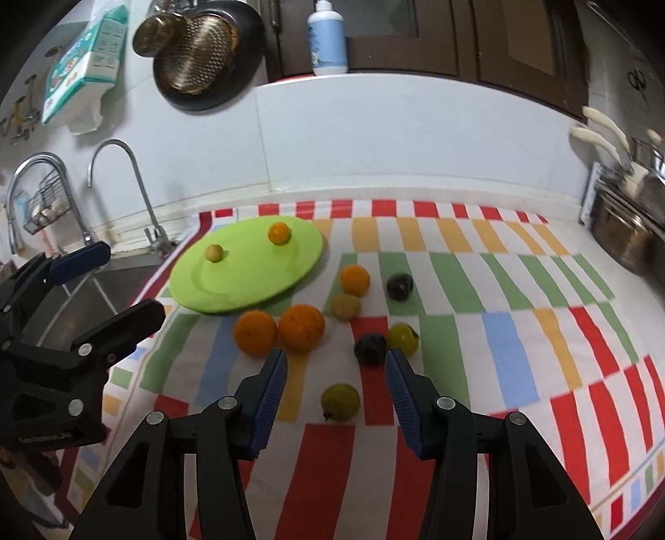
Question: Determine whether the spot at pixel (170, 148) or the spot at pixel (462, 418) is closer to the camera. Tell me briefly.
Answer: Should be the spot at pixel (462, 418).

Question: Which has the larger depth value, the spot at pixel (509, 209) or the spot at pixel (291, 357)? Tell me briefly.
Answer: Farther: the spot at pixel (509, 209)

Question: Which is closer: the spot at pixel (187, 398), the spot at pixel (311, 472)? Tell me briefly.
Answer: Closer: the spot at pixel (311, 472)

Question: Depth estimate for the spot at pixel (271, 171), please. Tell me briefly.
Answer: Its depth is about 42.0 centimeters.

